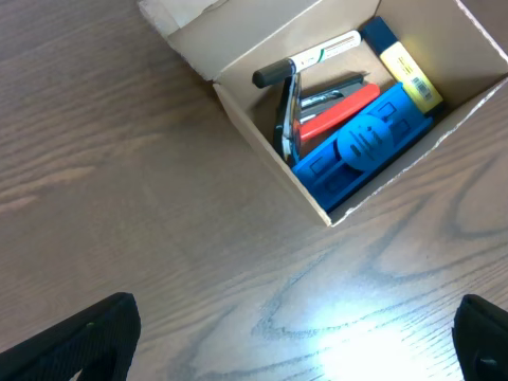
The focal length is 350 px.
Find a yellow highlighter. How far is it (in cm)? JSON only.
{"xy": [379, 36], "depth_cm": 34.7}
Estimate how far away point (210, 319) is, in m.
0.33
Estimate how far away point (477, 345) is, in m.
0.08
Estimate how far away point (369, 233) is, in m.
0.34
